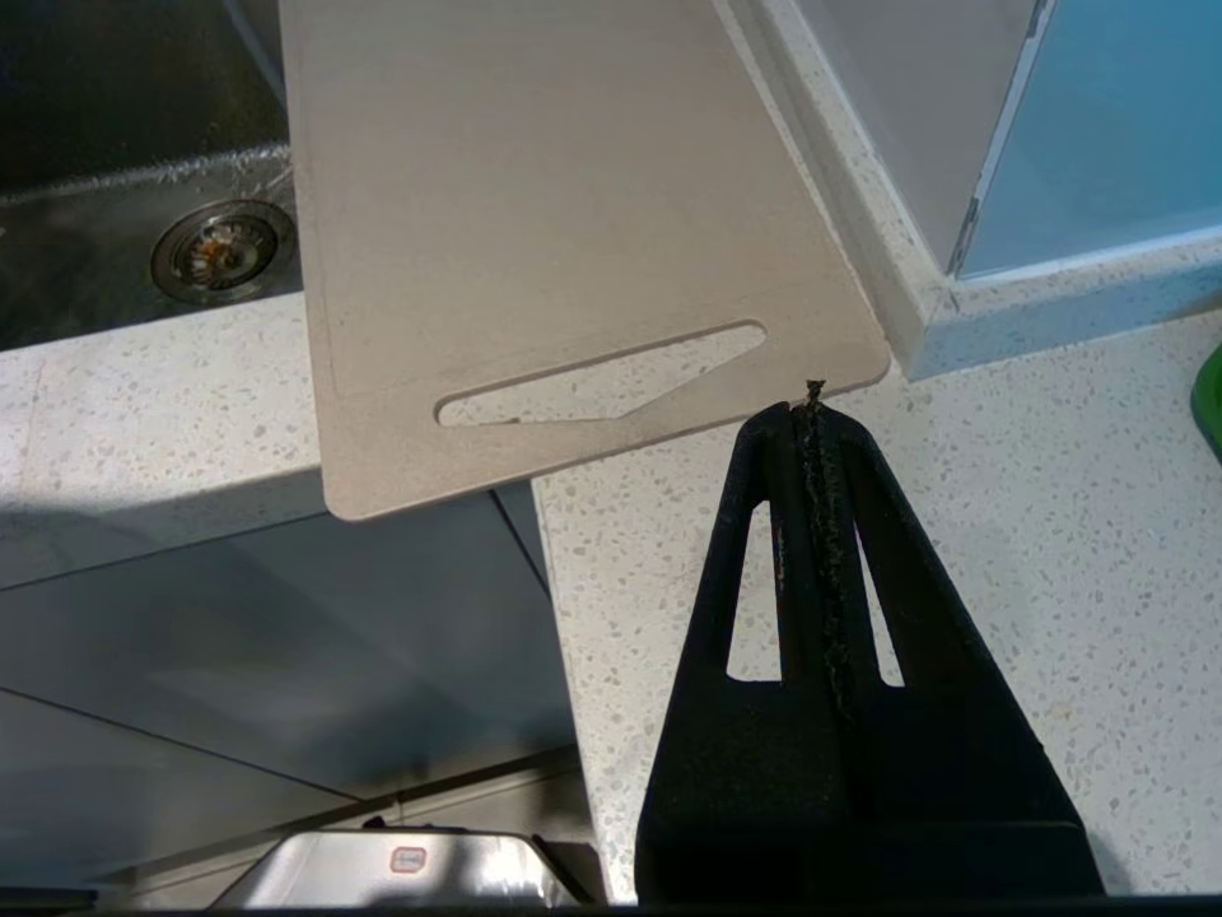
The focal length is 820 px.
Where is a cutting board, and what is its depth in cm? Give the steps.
Pixel: (559, 214)
Edge pixels: (304, 262), (815, 206)
Size in pixels = sqrt((815 - 304)**2 + (262 - 206)**2) = 514 px
True size ~ 25.1 cm
Depth = focal length * true size / size in pixels = 820 * 25.1 / 514 = 40.0 cm
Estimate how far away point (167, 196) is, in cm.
71.6
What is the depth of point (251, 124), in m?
0.71
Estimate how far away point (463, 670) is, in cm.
63.9
